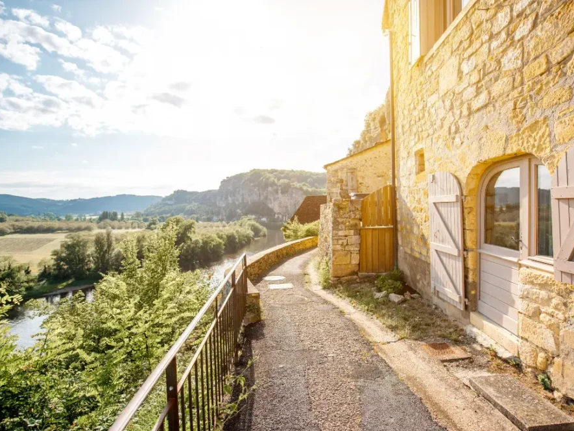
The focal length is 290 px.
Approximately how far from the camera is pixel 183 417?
161 cm

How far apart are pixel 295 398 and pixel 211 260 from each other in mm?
41876

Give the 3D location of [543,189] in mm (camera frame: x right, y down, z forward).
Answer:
(2633, -267, 2868)

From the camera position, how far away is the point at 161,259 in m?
5.63

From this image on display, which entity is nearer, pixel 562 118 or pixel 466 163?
pixel 562 118

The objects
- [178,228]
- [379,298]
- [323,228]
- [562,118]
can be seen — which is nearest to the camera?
[562,118]

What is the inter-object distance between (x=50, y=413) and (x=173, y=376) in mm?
2241

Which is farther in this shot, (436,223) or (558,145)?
(436,223)

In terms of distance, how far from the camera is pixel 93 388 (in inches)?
118

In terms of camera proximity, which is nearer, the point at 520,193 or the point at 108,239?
the point at 520,193

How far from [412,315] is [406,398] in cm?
213

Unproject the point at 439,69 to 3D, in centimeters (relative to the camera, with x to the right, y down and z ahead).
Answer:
(238, -228, 443)

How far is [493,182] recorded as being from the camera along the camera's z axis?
366 centimetres

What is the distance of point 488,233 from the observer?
376cm

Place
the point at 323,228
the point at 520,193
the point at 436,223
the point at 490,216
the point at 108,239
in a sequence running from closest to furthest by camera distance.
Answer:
the point at 520,193
the point at 490,216
the point at 436,223
the point at 323,228
the point at 108,239

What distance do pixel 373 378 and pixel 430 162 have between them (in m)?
3.60

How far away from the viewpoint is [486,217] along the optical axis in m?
3.77

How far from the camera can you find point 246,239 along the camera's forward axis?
55.5 meters

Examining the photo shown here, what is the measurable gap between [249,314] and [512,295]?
3.47 meters

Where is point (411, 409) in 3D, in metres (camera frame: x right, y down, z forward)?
(1.07, 1.66, 2.43)

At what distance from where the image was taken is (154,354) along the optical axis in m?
3.37

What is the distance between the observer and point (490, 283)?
3.64m

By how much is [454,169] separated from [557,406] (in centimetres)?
286
